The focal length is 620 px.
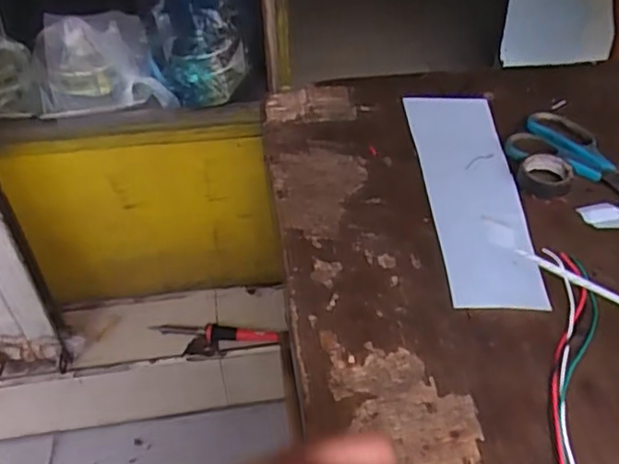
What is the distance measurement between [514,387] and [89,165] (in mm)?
717

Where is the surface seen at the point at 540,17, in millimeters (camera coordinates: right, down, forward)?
(486, -447, 1312)

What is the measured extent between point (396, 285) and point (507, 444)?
144 millimetres

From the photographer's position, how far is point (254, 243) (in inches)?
41.44

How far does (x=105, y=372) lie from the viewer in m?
1.021

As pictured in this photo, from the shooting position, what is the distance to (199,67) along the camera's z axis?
2.900 ft

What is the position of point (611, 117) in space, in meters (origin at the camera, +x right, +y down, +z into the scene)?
(0.311, -0.117, 0.634)

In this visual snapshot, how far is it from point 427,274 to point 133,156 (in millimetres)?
571

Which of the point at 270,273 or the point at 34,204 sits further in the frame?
the point at 270,273

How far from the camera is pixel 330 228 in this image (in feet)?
1.682

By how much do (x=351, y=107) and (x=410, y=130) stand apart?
0.067 m

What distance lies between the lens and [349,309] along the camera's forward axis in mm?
450

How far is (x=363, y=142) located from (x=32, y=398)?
2.438 feet

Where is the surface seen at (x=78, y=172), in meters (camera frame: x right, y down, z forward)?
(-0.333, -0.084, 0.928)

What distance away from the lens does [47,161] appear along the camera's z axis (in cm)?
91.1

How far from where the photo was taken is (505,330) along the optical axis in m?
0.427

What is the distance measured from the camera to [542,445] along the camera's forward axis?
364mm

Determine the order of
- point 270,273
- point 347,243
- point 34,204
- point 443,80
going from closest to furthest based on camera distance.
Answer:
point 347,243 → point 443,80 → point 34,204 → point 270,273

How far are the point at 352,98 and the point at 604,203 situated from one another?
0.267 meters

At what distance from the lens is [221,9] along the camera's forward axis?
0.934 metres

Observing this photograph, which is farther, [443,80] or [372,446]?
[443,80]

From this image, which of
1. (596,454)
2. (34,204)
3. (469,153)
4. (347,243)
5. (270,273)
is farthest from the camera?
(270,273)

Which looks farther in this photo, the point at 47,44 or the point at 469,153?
the point at 47,44
